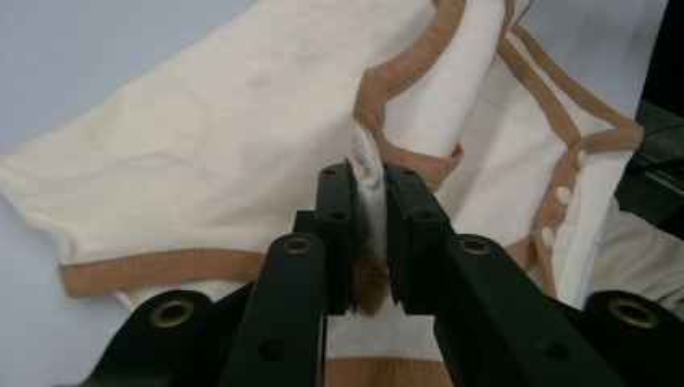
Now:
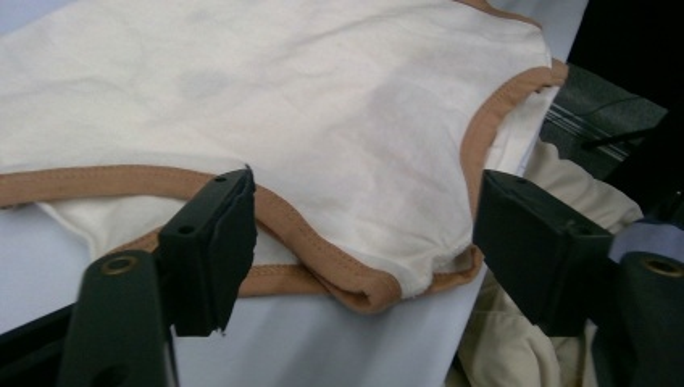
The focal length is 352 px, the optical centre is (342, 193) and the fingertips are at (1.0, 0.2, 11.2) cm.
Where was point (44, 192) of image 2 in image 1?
[121, 281]
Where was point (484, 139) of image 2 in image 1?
[555, 215]
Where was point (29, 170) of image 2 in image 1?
[108, 257]
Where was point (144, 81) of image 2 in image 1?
[209, 154]
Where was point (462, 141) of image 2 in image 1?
[532, 222]
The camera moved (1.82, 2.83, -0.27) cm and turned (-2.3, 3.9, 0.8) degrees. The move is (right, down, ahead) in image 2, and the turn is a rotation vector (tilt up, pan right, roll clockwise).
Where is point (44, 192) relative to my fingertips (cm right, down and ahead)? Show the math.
In image 1: (121, 281)
Lens distortion: small
Corrected for the turn = (121, 281) rotated by (2.3, -3.9, -0.8) degrees = (90, 273)
Disparity in y = 273 - 192 = 81 px
Pixels from centre = 273 - 193 = 80 px
Depth = (focal length * move down - pixels from centre * move ahead) / disparity = (352 * 2.83 - 80 * (-0.27)) / 81 = (996.16 - (-21.6)) / 81 = 1017.76 / 81 = 12.6 cm
Right of the camera = (x - centre x) * depth / focal length = (44 - 342) * 12.6 / 352 = -10.7 cm
Down from the camera = (y - centre y) * depth / focal length = (192 - 193) * 12.6 / 352 = 0.0 cm
Offset = (right, down, depth) - fingertips = (-10.7, 0.0, 12.6) - (1.0, 0.2, 11.2) = (-11.7, -0.2, 1.4) cm
If I closed now, would that point be between the fingertips? no
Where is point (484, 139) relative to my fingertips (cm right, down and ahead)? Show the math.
In image 1: (555, 215)
Lens distortion: small
Corrected for the turn = (555, 215) rotated by (2.3, -3.9, -0.8) degrees = (523, 198)
Disparity in y = 198 - 139 = 59 px
Pixels from centre = 198 - 193 = 5 px
Depth = (focal length * move down - pixels from centre * move ahead) / disparity = (352 * 2.83 - 5 * (-0.27)) / 59 = (996.16 - (-1.35)) / 59 = 997.51 / 59 = 16.9 cm
Right of the camera = (x - centre x) * depth / focal length = (484 - 342) * 16.9 / 352 = 6.8 cm
Down from the camera = (y - centre y) * depth / focal length = (139 - 193) * 16.9 / 352 = -2.6 cm
Offset = (right, down, depth) - fingertips = (6.8, -2.6, 16.9) - (1.0, 0.2, 11.2) = (5.8, -2.8, 5.7) cm
If I closed now, would that point be between the fingertips? no
